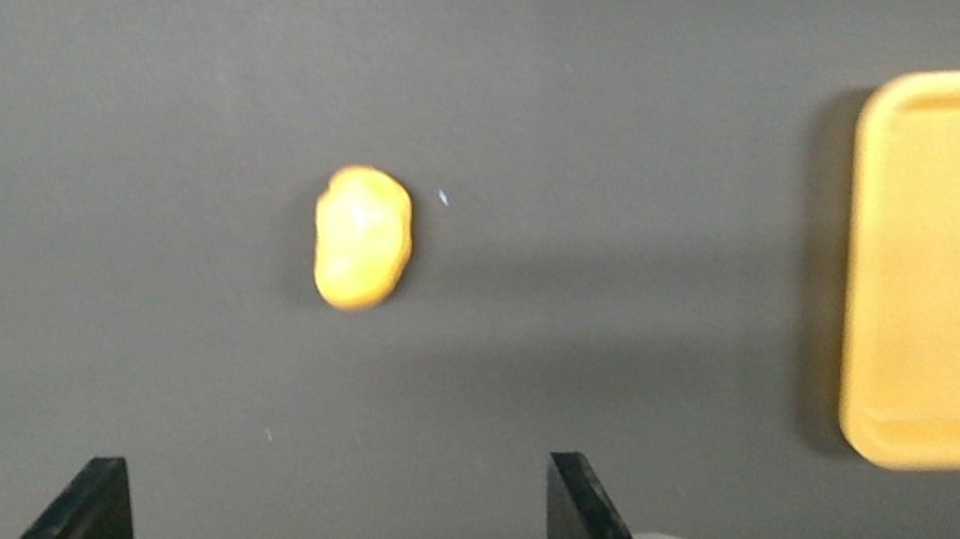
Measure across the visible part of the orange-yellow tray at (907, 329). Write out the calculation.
Physical size: about 26.3 cm
Edges: (905, 76), (905, 467)
Size in pixels = 467 - 76 = 391 px
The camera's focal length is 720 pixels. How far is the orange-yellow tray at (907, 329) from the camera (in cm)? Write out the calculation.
Depth = focal length * physical size / size in pixels = 720 * 26.3 / 391 = 48.4 cm
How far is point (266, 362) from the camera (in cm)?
52.3
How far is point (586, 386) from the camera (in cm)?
51.4
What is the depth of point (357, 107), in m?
0.49
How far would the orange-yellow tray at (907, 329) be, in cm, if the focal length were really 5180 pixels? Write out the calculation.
Depth = focal length * physical size / size in pixels = 5180 * 26.3 / 391 = 348.4 cm
